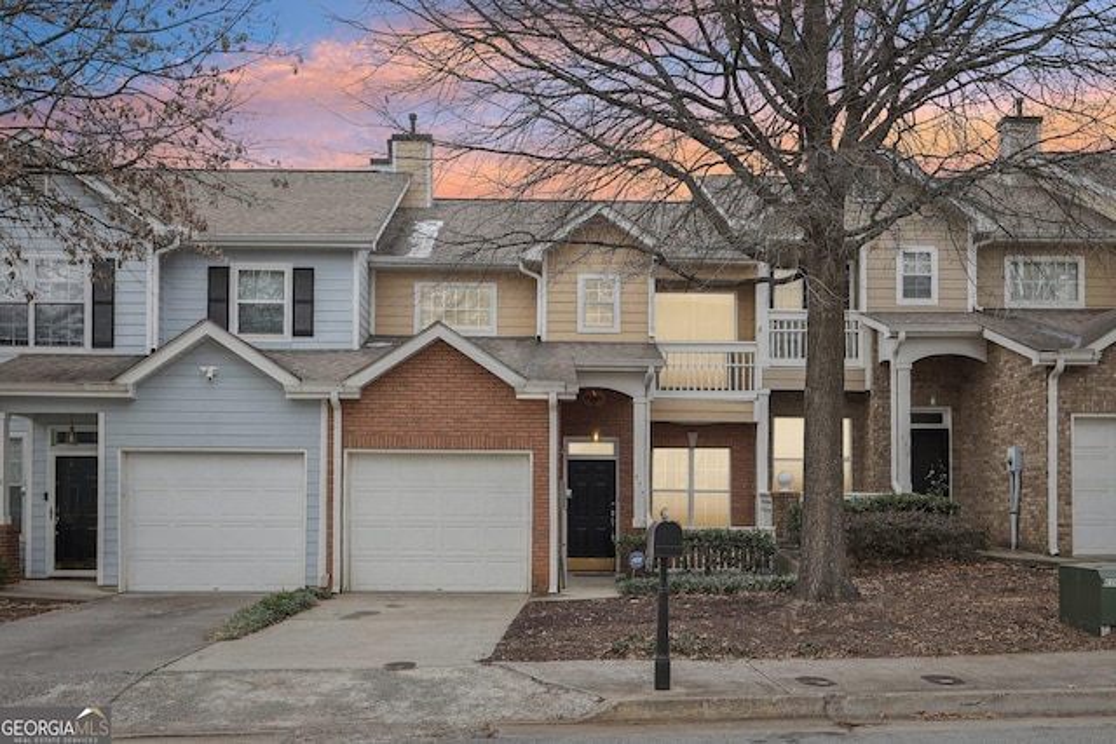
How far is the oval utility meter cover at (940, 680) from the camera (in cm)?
978.1
